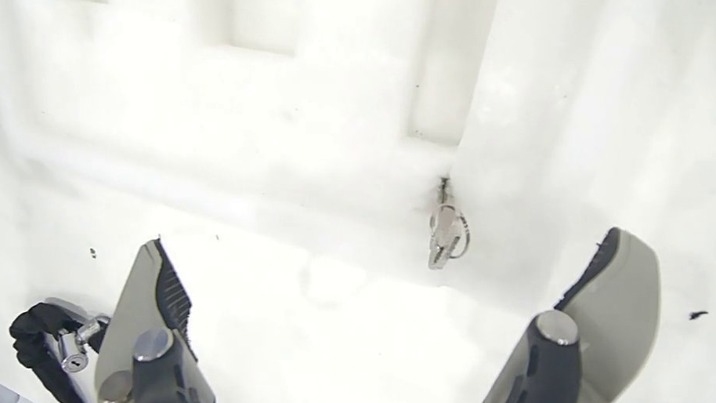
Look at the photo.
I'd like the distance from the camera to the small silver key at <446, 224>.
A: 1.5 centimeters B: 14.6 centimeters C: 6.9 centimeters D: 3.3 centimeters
B
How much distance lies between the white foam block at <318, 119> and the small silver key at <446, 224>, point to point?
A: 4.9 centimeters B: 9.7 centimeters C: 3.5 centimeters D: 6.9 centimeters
D
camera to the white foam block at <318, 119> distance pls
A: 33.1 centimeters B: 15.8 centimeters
B
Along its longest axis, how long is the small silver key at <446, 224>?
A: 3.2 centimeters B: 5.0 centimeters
A
